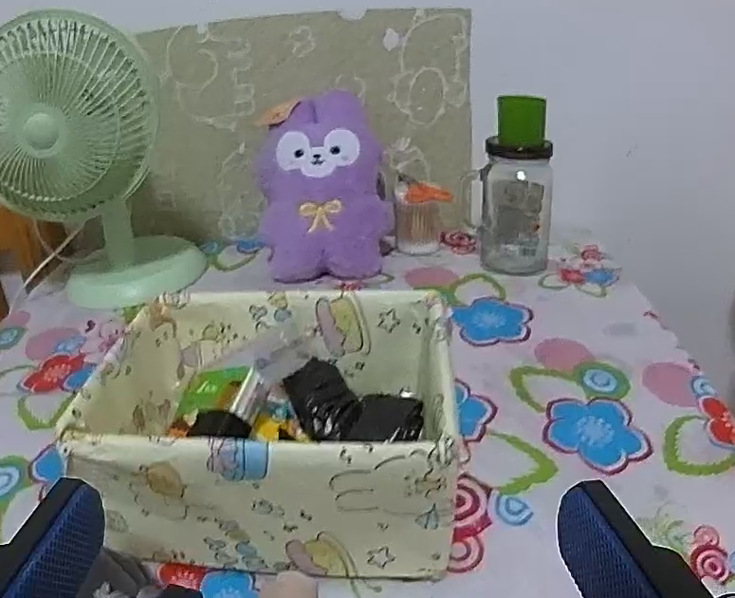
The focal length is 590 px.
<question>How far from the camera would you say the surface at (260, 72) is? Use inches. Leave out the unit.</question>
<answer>26</answer>
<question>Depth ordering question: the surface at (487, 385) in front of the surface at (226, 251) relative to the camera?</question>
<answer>yes</answer>
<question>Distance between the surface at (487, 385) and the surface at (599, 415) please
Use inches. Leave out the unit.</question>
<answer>4</answer>
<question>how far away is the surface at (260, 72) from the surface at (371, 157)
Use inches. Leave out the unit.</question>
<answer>7</answer>
